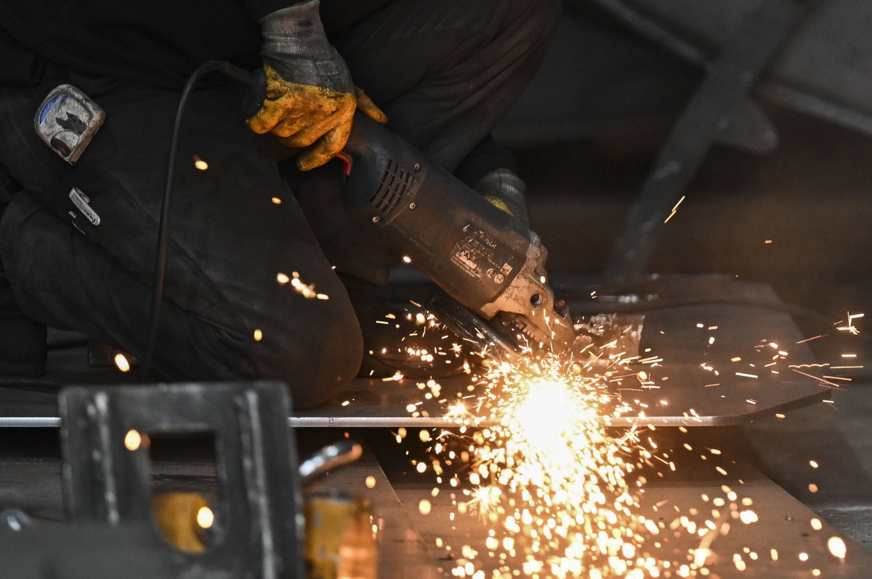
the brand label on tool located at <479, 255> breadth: 0.05 m
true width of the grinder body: 0.11 m
